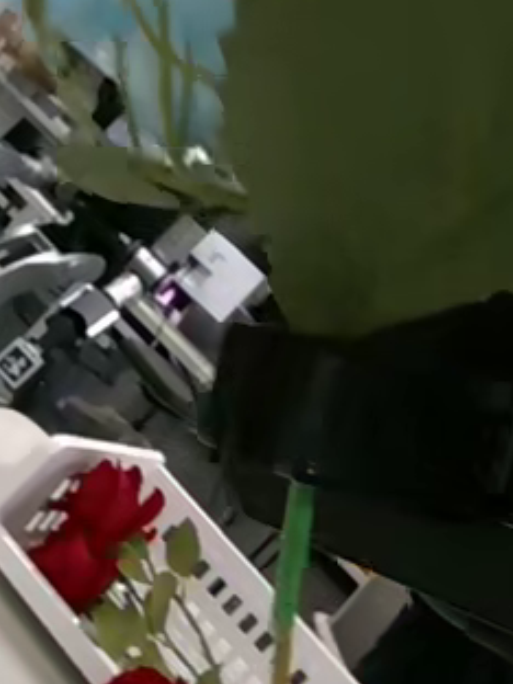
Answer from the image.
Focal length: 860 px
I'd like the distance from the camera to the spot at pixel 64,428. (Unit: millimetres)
Measured from the camera, the spot at pixel 64,428 is 3935 millimetres away.
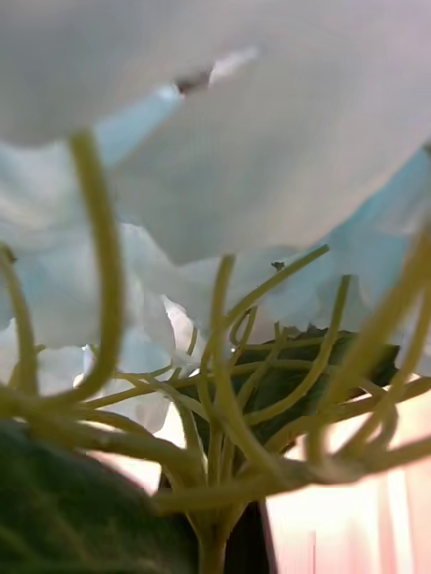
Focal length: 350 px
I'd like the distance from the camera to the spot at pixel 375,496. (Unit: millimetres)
Measured from the camera, the spot at pixel 375,496 is 306 millimetres away.
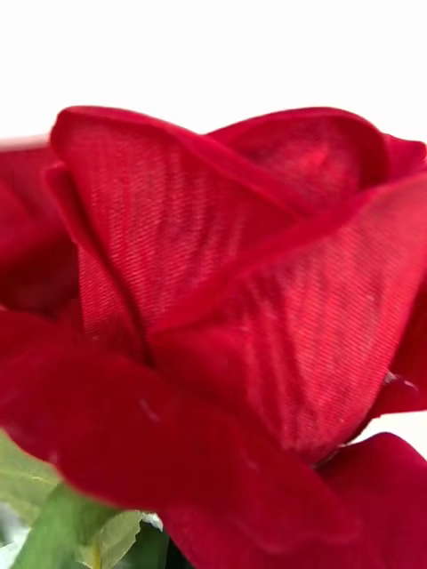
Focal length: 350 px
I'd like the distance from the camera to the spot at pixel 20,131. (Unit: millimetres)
Measured from the camera, the spot at pixel 20,131 is 138 millimetres away.
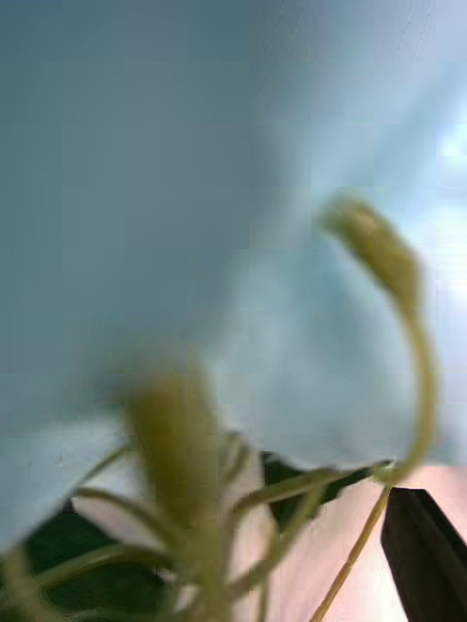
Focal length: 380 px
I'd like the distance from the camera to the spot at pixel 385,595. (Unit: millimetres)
Measured from the camera, the spot at pixel 385,595 is 154 millimetres away.
